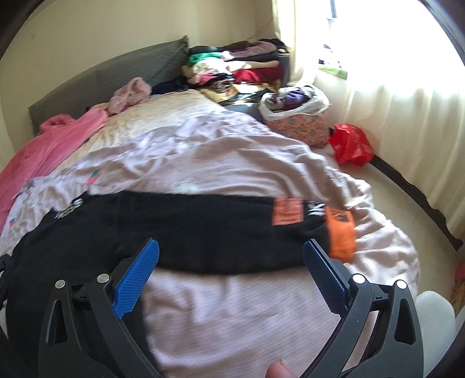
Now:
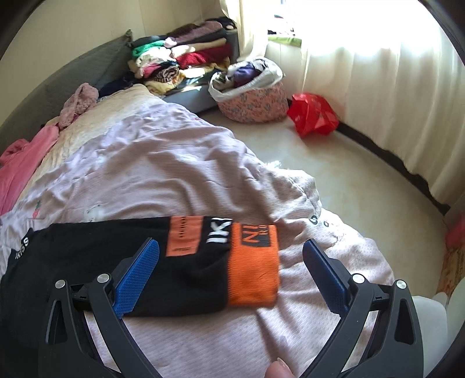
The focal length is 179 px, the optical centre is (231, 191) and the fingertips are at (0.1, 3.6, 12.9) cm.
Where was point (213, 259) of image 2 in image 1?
[316, 225]
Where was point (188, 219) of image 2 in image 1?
[289, 200]
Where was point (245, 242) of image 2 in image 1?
[334, 218]
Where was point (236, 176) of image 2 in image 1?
[322, 176]
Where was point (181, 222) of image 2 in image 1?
[284, 202]
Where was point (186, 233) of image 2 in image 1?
[289, 209]
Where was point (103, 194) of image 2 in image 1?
[194, 173]
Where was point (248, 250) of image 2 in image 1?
[336, 223]
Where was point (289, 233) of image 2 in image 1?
[357, 216]
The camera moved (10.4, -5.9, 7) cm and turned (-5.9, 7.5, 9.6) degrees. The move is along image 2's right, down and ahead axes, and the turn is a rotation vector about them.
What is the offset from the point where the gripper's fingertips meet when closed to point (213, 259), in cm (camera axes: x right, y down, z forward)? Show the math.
Match in image 1: (316, 225)
Lens distortion: too large to triangulate
Estimated depth ≈ 15.9 cm
Right of the camera ≈ -1.7 cm
Down from the camera ≈ 6.4 cm
From the fingertips = (right, down, depth) - fingertips = (-1.7, 6.4, 15.9) - (0.1, 3.6, 12.9) = (-1.8, 2.8, 3.0) cm
Between the fingers? no
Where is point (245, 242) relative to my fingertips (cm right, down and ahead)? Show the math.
Match in image 1: (334, 218)
Lens distortion: too large to triangulate
Estimated depth ≈ 17.0 cm
Right of the camera ≈ 1.4 cm
Down from the camera ≈ 5.1 cm
From the fingertips = (right, down, depth) - fingertips = (1.4, 5.1, 17.0) - (0.1, 3.6, 12.9) = (1.3, 1.5, 4.1) cm
Between the fingers? no
